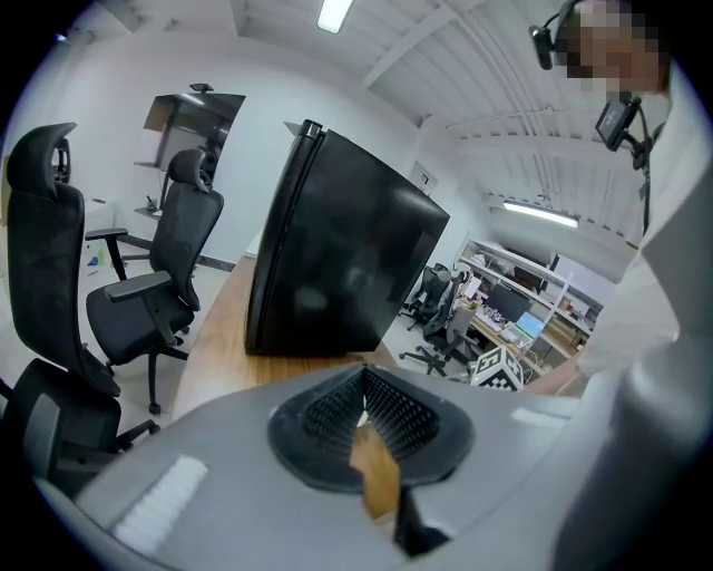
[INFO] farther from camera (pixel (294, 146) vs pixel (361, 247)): pixel (361, 247)
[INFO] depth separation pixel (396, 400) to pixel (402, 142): 165 centimeters
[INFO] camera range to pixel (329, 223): 28 centimeters
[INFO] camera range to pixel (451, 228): 261 centimeters
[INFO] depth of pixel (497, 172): 193 centimeters
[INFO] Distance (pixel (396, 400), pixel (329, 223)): 27 centimeters
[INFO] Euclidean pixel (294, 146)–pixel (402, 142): 227 centimeters
